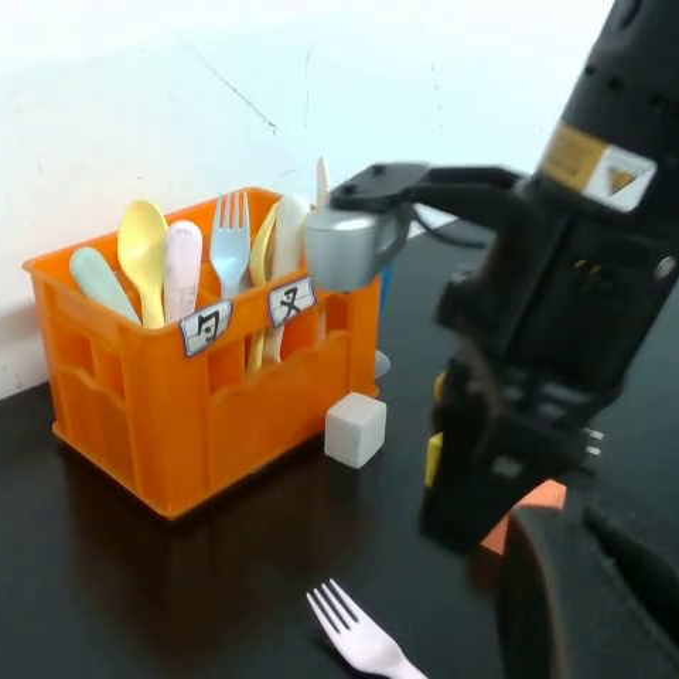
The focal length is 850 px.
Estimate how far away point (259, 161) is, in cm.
74.5
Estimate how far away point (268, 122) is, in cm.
73.6
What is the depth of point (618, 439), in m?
0.573
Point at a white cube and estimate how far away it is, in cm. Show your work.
Location: (357, 420)
Edges: (355, 393), (355, 467)
Span in pixels = 467 - 393 = 74 px
True span ≈ 4.9 cm
Distance from the camera = focal length · true span / span in pixels = 850 · 4.9 / 74 = 56.3 cm
